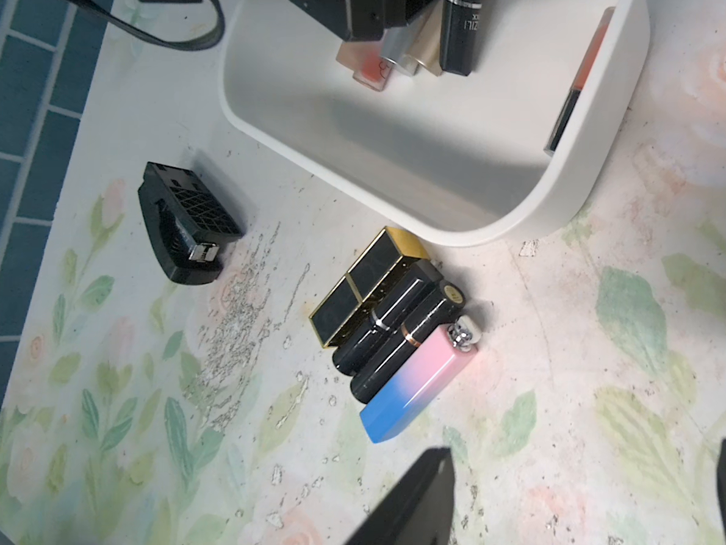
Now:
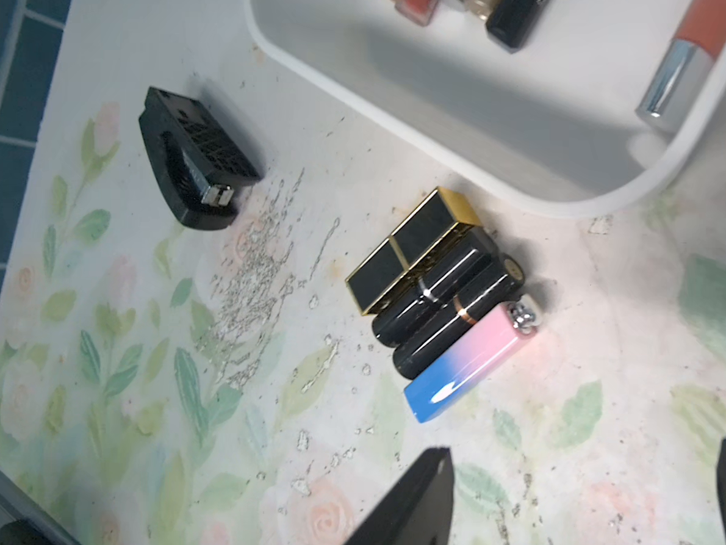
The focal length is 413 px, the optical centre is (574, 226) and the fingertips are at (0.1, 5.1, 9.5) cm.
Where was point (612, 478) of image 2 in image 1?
[547, 482]
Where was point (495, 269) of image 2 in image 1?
[436, 295]
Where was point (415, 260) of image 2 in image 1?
[367, 293]
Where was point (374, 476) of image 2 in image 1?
[340, 502]
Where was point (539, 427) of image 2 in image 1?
[482, 439]
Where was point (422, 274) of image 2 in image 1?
[374, 305]
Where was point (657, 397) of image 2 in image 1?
[582, 400]
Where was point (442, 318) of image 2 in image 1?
[392, 344]
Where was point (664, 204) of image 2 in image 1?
[580, 225]
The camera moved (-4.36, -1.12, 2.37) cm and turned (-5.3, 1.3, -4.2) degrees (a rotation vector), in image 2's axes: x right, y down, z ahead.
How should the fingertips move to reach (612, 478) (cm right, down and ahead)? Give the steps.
In image 1: (547, 482)
Lens distortion: small
With the camera's turn undone = (547, 482) rotated by (5.3, -1.3, 4.2) degrees = (523, 430)
Disparity in x = 523 - 612 = -89 px
Pixels from centre = 523 - 574 = -51 px
Depth = (focal length * move right - pixels from centre * move ahead) / disparity = (413 * (-4.36) - (-51) * 2.37) / (-89) = (-1800.68 - (-120.87)) / (-89) = -1679.81 / (-89) = 18.9 cm
Right of the camera ~ 1.8 cm
Down from the camera ~ 10.8 cm
Offset = (right, down, depth) - fingertips = (1.8, 10.8, 18.9) - (0.1, 5.1, 9.5) = (1.7, 5.7, 9.4) cm
Would the fingertips close on that exact spot? no
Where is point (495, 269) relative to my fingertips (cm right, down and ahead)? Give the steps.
In image 1: (436, 295)
Lens distortion: small
With the camera's turn undone = (436, 295) rotated by (5.3, -1.3, 4.2) degrees = (424, 246)
Disparity in x = 424 - 495 = -71 px
Pixels from centre = 424 - 574 = -150 px
Depth = (focal length * move right - pixels from centre * move ahead) / disparity = (413 * (-4.36) - (-150) * 2.37) / (-71) = (-1800.68 - (-355.5)) / (-71) = -1445.18 / (-71) = 20.4 cm
Right of the camera = (x - centre x) * depth / focal length = (495 - 574) * 20.4 / 413 = -3.9 cm
Down from the camera = (y - centre y) * depth / focal length = (269 - 226) * 20.4 / 413 = 2.1 cm
Offset = (right, down, depth) - fingertips = (-3.9, 2.1, 20.4) - (0.1, 5.1, 9.5) = (-4.0, -3.0, 10.9) cm
Would the fingertips close on that exact spot? no
